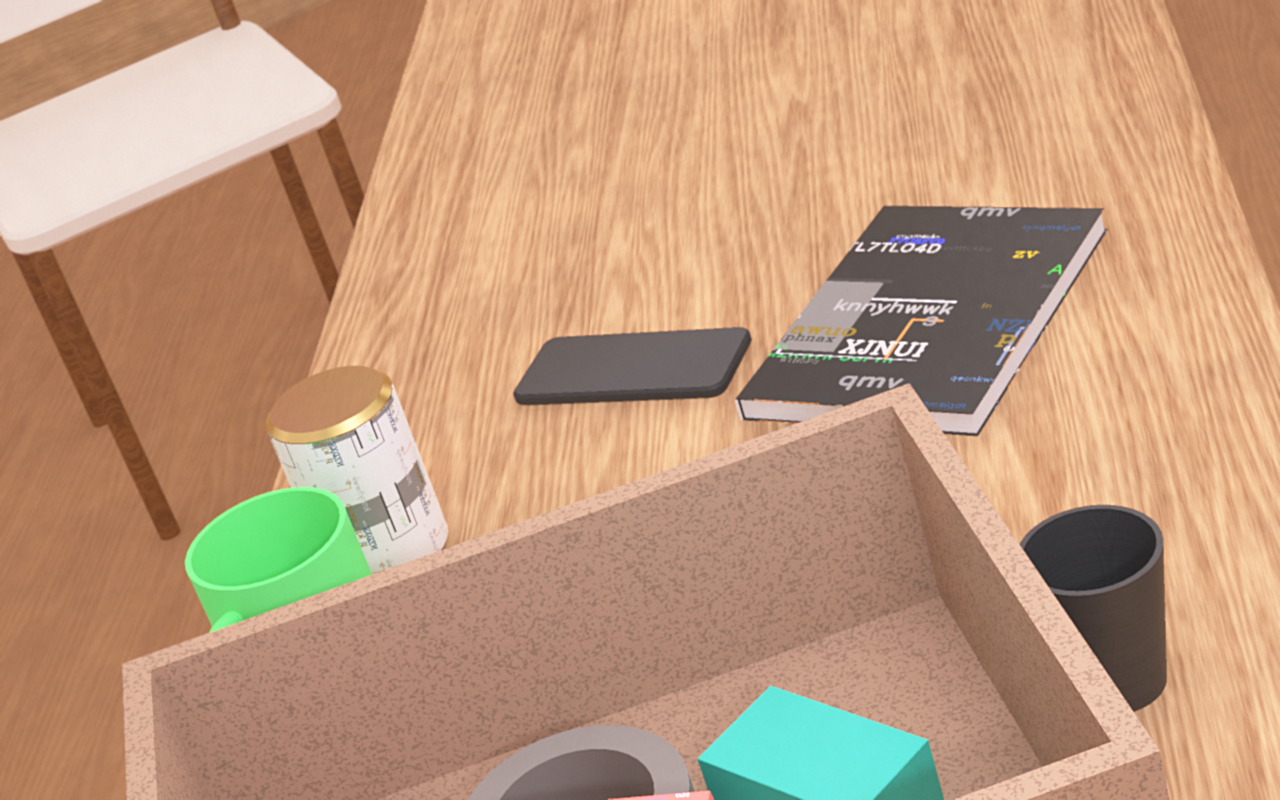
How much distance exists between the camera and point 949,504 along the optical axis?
1.045 metres

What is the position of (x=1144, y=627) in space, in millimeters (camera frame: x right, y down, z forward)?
(226, 102, 1035)

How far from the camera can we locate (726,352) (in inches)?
55.77

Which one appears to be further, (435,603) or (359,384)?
(359,384)

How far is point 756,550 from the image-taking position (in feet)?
3.711

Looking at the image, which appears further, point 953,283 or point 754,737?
point 953,283

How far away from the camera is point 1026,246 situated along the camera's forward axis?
141.1 centimetres

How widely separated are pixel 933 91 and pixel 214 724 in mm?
787

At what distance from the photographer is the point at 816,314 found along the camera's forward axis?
4.628ft

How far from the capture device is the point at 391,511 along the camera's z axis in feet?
4.232

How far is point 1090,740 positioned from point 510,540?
311mm

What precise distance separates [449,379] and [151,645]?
1394mm

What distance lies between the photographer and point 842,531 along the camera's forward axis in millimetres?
1137

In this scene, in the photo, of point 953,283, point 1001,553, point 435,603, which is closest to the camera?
point 1001,553

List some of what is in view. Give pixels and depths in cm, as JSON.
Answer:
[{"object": "book", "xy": [928, 313], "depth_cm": 137.6}, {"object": "can", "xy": [360, 461], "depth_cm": 126.9}]

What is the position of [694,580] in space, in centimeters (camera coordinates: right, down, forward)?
(2.7, 8.8, 113.2)

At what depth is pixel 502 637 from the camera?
1123 millimetres

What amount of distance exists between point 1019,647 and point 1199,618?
5.90 inches
